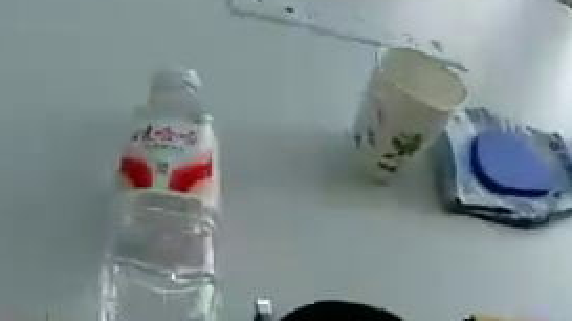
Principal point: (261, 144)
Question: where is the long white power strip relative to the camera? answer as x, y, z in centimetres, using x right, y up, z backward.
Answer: (5.9, 11.7, -46.2)

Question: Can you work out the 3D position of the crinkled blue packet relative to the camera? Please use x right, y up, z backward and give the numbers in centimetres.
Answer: (24.8, -3.9, -36.0)

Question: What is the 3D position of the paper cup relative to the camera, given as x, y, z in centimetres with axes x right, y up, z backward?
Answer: (9.3, 1.2, -26.6)

